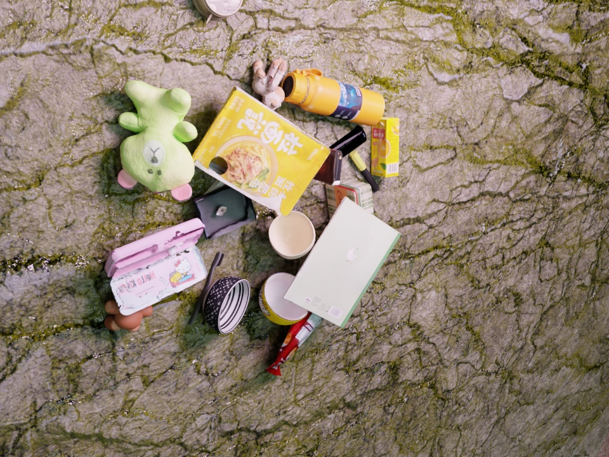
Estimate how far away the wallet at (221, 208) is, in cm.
116.5
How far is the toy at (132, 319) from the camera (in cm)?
112.1
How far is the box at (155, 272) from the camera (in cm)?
110.9
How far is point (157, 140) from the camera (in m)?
0.993
